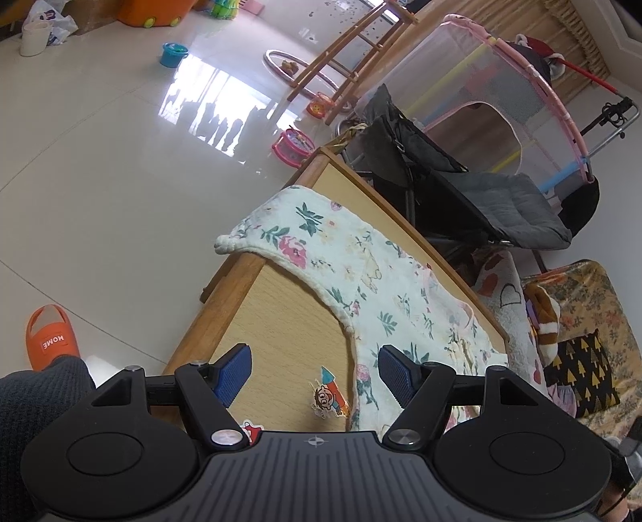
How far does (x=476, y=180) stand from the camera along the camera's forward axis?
109.8 cm

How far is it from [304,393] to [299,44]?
3764 millimetres

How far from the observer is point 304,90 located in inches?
67.51

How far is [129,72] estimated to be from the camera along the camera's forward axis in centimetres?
89.1

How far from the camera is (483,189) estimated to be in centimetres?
108.4

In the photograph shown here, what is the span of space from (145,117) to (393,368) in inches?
45.14

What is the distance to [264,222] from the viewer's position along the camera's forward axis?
23.8 cm

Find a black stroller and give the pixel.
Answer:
[462, 189]

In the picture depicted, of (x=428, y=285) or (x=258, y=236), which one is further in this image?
(x=428, y=285)

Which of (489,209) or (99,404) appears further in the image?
(489,209)

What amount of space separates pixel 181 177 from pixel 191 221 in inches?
7.01

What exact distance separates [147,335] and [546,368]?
1.452 m

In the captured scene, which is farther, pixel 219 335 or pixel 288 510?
pixel 219 335

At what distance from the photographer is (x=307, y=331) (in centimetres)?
21.7

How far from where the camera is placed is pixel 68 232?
0.517 metres

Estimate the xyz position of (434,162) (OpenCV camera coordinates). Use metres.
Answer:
(0.482, -0.469, 1.096)

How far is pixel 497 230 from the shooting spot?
0.817 metres

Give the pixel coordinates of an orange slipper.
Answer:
[50, 337]

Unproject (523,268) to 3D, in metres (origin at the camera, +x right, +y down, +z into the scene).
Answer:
(1.290, -0.056, 1.557)
